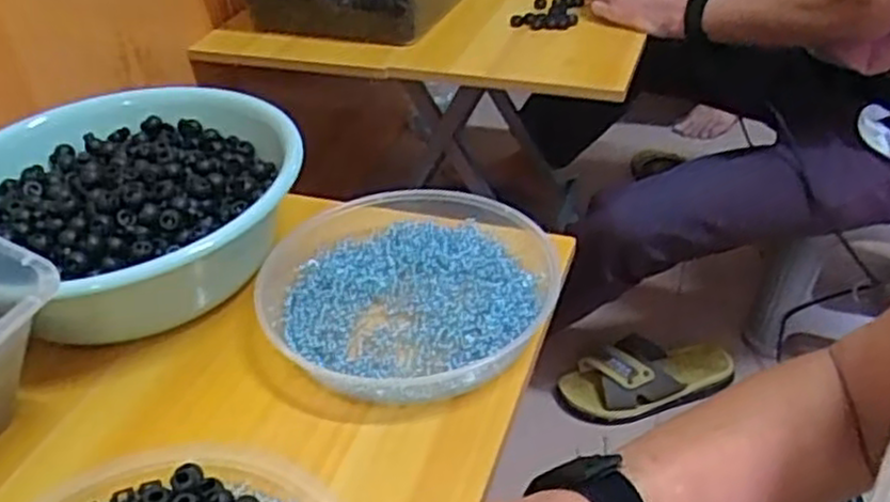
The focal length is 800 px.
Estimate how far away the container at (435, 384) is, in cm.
62.8
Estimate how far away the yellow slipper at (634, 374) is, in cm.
120.0
